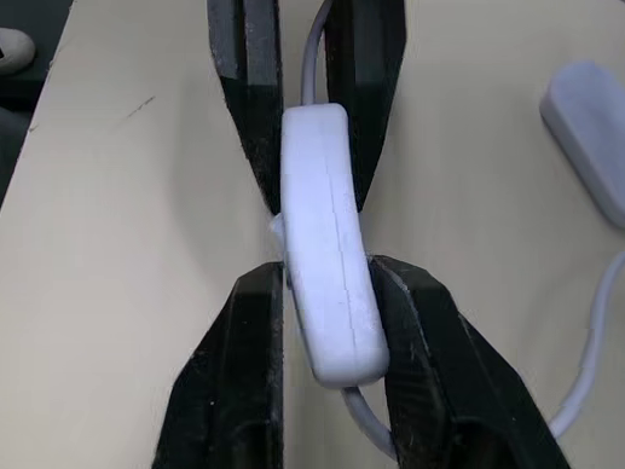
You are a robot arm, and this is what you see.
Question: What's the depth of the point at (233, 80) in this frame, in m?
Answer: around 0.095m

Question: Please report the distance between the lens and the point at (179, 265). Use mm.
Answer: around 176mm

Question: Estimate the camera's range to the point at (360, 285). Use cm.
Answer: around 8.7cm

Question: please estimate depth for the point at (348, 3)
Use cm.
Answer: around 10.7cm

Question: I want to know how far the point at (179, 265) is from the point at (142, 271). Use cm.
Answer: around 1.4cm

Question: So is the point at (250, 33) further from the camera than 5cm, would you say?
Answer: yes

